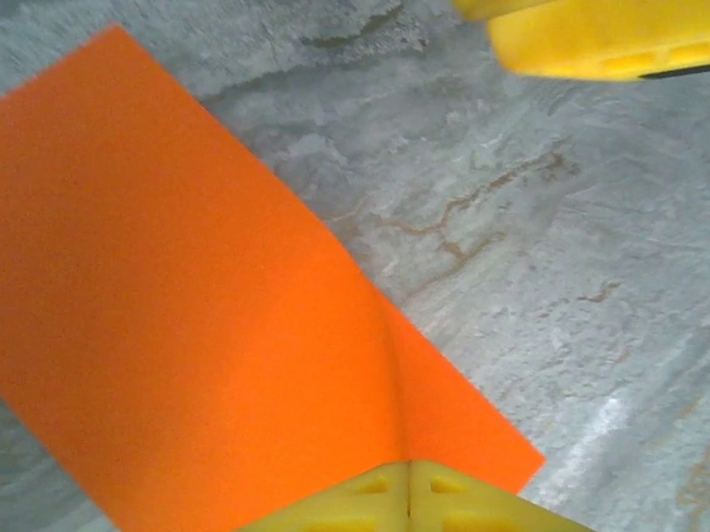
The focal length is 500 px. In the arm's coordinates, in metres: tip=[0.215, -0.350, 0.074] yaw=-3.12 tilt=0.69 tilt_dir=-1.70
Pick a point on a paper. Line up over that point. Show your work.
Paper: at (177, 316)
Where the gripper would land: (381, 466)
Error right in the picture: about -0.062 m
Error up in the picture: about 0.043 m
Picture right, in the arm's axes = (cos(yaw), sin(yaw)) = (cos(-3.12), sin(-3.12)) = (-1.000, -0.022)
Picture up, in the arm's axes = (-sin(yaw), cos(yaw)) = (0.022, -1.000)
Move = error right * picture right + error up * picture up = -0.062 * (-1.000, -0.022) + 0.043 * (0.022, -1.000) = (0.063, -0.042) m
Goal = tip + move = (0.215, -0.350) + (0.063, -0.042) = (0.278, -0.392) m
Distance to move = sqrt(0.063^2 + (-0.042)^2) = 0.076 m
Lined up to begin with (within 0.02 m)? 0.076 >= 0.02, so no
